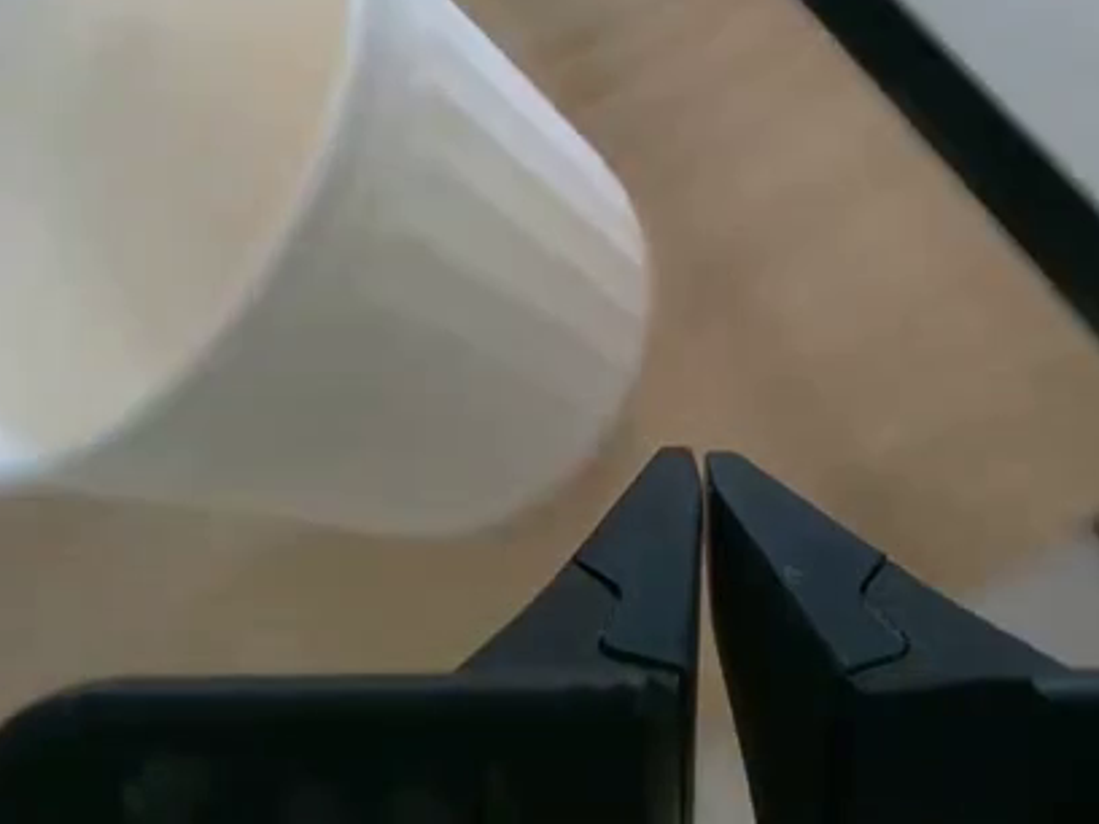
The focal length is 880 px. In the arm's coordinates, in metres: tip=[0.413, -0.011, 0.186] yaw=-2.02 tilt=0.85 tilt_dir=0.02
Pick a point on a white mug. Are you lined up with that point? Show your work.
White mug: pixel (254, 284)
Spot straight below the gripper: (824, 539)
Gap right in the picture ~ -0.034 m
Gap up in the picture ~ 0.016 m
Picture right, in the arm's axes = (cos(yaw), sin(yaw)) = (cos(-2.02), sin(-2.02)) = (-0.434, -0.901)
Picture up, in the arm's axes = (-sin(yaw), cos(yaw)) = (0.901, -0.434)
Move = gap right * picture right + gap up * picture up = -0.034 * (-0.434, -0.901) + 0.016 * (0.901, -0.434) = (0.029, 0.024) m
Target = tip + move = (0.413, -0.011) + (0.029, 0.024) = (0.442, 0.013) m
Distance to move = sqrt(0.029**2 + 0.024**2) = 0.038 m
Lined up (within 0.02 m)? 0.038 >= 0.02, so no
